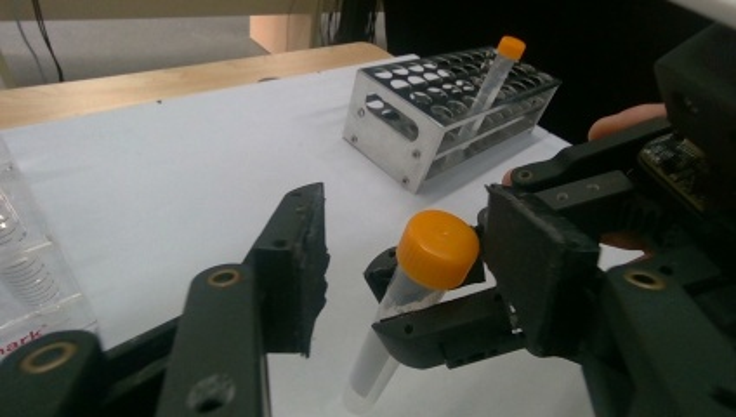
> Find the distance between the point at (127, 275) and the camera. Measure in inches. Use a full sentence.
From the viewpoint of this photo, the point at (127, 275) is 9.0in away.
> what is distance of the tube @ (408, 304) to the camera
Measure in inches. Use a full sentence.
In this image, the depth of the tube @ (408, 304) is roughly 4.6in.
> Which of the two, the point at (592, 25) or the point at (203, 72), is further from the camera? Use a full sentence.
Of the two, the point at (592, 25) and the point at (203, 72), the farther is the point at (592, 25).
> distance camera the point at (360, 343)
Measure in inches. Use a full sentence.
Seen from the camera, the point at (360, 343) lies at a depth of 9.0in.
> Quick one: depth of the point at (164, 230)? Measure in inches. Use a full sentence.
The estimated depth of the point at (164, 230) from the camera is 10.1in.
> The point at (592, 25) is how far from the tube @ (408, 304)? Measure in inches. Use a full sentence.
The actual distance between the tube @ (408, 304) and the point at (592, 25) is close to 41.6in.
